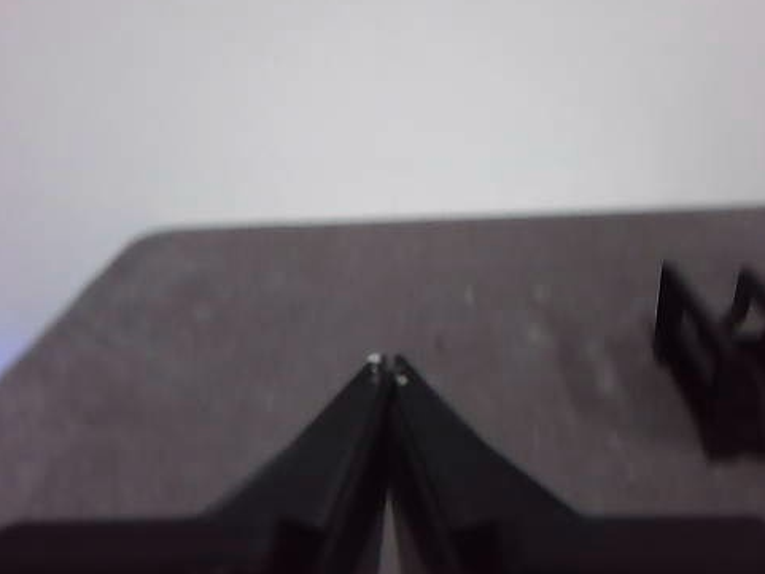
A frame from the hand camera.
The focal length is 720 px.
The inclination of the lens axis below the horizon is 27°.
